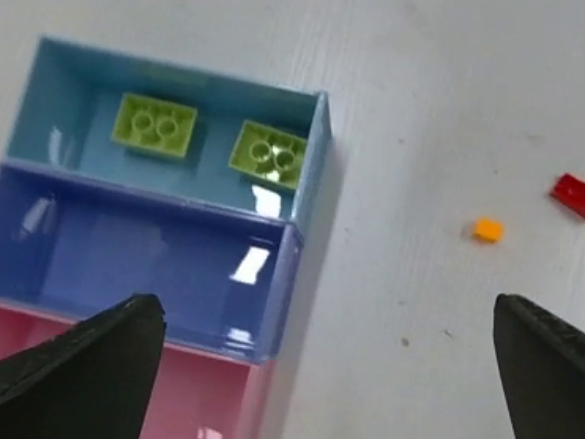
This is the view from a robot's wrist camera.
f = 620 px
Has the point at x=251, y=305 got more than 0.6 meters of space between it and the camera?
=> No
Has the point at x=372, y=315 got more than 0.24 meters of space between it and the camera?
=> Yes
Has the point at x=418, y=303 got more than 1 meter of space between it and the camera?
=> No
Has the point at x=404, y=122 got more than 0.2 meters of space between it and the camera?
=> Yes
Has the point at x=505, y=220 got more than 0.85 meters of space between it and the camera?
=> No
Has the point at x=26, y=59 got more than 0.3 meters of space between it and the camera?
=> Yes
